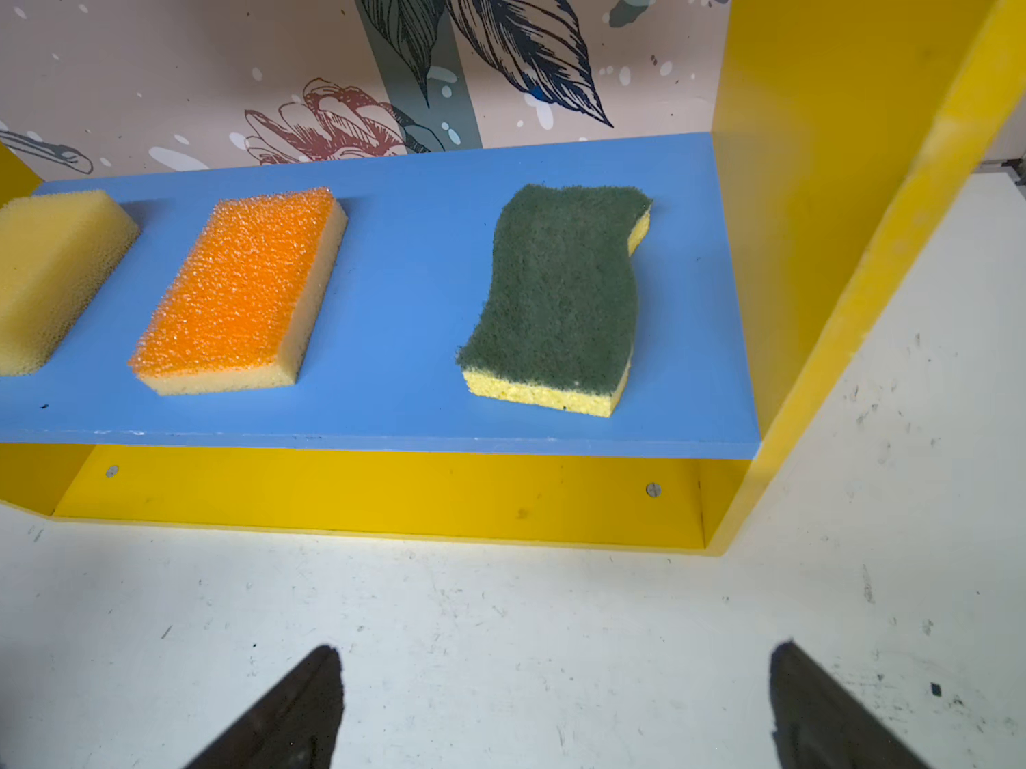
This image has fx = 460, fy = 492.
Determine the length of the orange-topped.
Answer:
11.3 centimeters
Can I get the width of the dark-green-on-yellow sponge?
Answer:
6.4 centimeters
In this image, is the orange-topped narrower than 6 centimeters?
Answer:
nope
